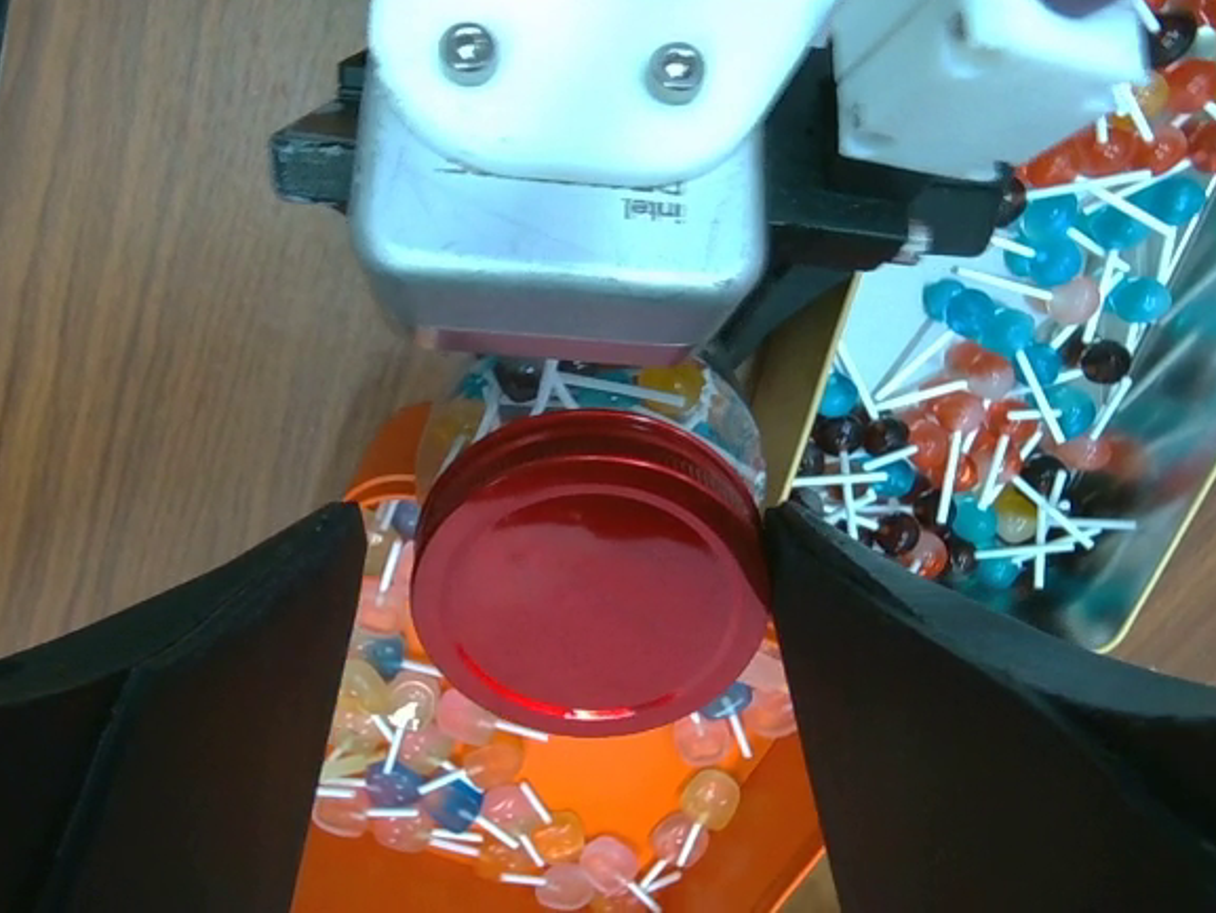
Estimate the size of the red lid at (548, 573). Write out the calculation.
Actual span ≈ 5.5 cm
Edge pixels: (416, 573), (766, 573)
Apparent span = 766 − 416 = 350 px
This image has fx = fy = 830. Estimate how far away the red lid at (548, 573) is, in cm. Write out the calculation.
Distance from the camera = focal length × actual span ÷ apparent span = 830 × 5.5 ÷ 350 = 13.0 cm
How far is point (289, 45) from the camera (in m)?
0.228
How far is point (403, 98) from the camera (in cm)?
7.6
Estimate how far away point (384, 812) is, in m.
0.318
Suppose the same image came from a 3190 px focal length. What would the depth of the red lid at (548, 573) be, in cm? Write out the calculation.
Distance from the camera = focal length × actual span ÷ apparent span = 3190 × 5.5 ÷ 350 = 50.1 cm
